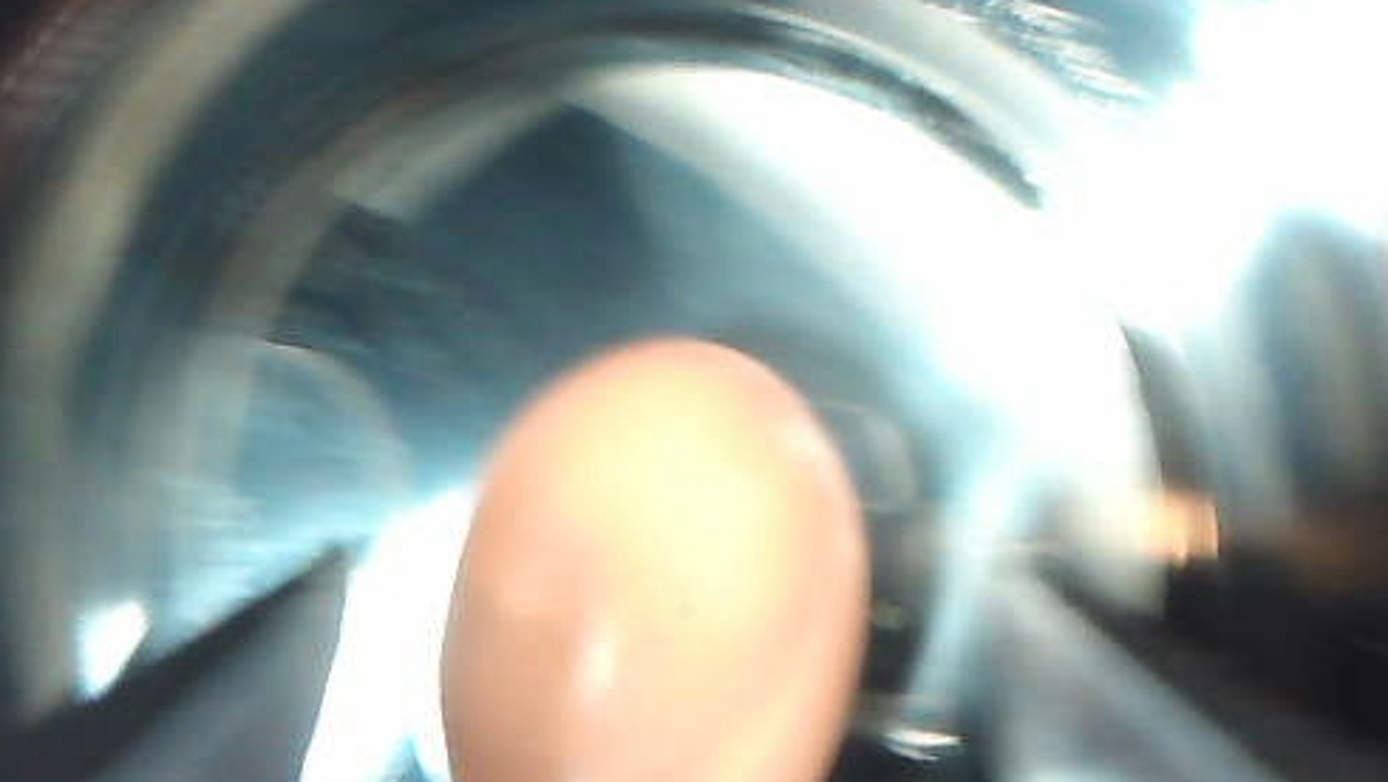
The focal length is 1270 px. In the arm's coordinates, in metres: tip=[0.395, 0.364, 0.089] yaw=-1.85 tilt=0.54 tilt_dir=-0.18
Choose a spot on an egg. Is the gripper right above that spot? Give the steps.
Egg: pixel (655, 630)
Going straight down, the gripper lands at: (695, 568)
Error right in the picture: about -0.002 m
Error up in the picture: about -0.006 m
Picture right, in the arm's axes = (cos(yaw), sin(yaw)) = (cos(-1.85), sin(-1.85)) = (-0.276, -0.961)
Picture up, in the arm's axes = (-sin(yaw), cos(yaw)) = (0.961, -0.276)
Move = error right * picture right + error up * picture up = -0.002 * (-0.276, -0.961) + (-0.006) * (0.961, -0.276) = (-0.005, 0.004) m
Target = tip + move = (0.395, 0.364) + (-0.005, 0.004) = (0.390, 0.368) m
Length of the move = sqrt((-0.005)^2 + 0.004^2) = 0.006 m
Lined up (within 0.02 m)? 0.006 < 0.02, so yes
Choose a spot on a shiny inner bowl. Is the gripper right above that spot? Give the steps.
Shiny inner bowl: pixel (279, 213)
Going straight down, the gripper lands at: (695, 568)
Error right in the picture: about -0.060 m
Error up in the picture: about 0.046 m
Picture right, in the arm's axes = (cos(yaw), sin(yaw)) = (cos(-1.85), sin(-1.85)) = (-0.276, -0.961)
Picture up, in the arm's axes = (-sin(yaw), cos(yaw)) = (0.961, -0.276)
Move = error right * picture right + error up * picture up = -0.060 * (-0.276, -0.961) + 0.046 * (0.961, -0.276) = (0.061, 0.045) m
Target = tip + move = (0.395, 0.364) + (0.061, 0.045) = (0.456, 0.409) m
Length of the move = sqrt(0.061^2 + 0.045^2) = 0.076 m
Lined up (within 0.02 m)? 0.076 >= 0.02, so no
